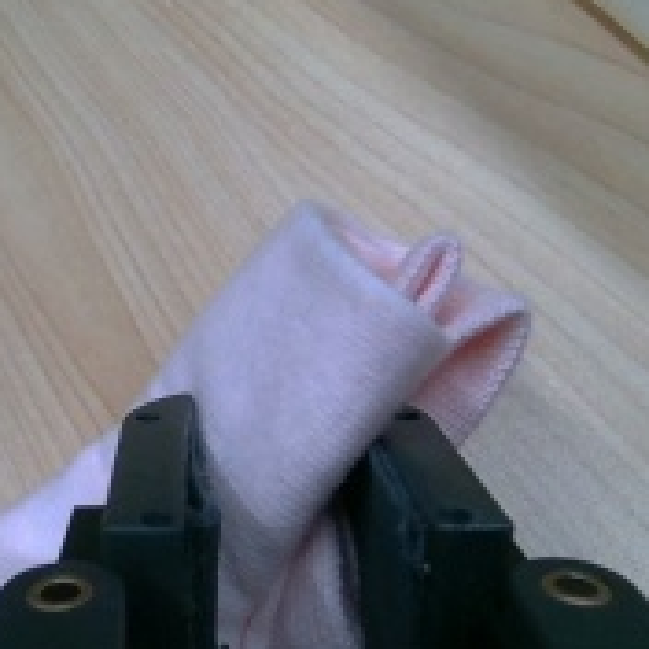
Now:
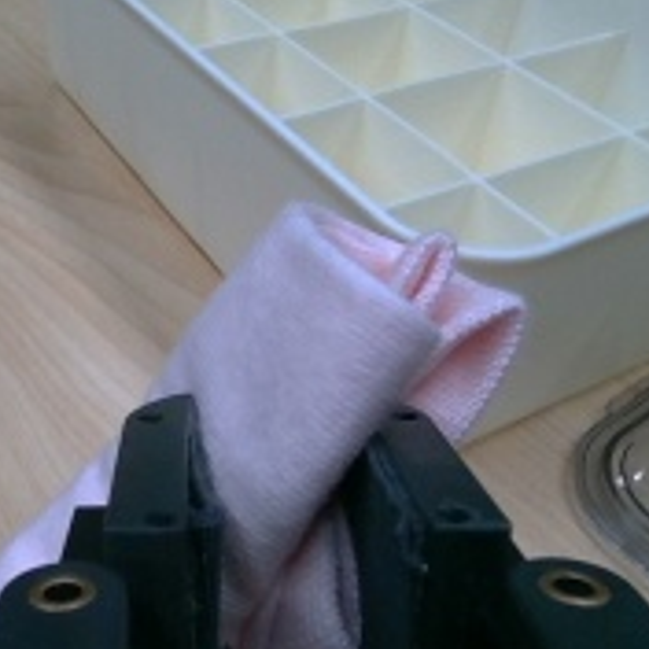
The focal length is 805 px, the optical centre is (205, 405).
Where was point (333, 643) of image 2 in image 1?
moved
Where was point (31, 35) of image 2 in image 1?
out of view
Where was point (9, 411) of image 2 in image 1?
[208, 126]
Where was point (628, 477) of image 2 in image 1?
out of view
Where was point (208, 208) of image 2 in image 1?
out of view
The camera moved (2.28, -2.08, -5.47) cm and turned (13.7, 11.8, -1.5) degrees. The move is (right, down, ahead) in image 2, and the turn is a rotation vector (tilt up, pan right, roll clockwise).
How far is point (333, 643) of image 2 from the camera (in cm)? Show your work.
Match in image 1: it moved, so can't triangulate
Estimated depth: about 9.2 cm
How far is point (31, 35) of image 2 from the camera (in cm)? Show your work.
Match in image 1: out of view, so can't triangulate
Estimated depth: about 41.8 cm
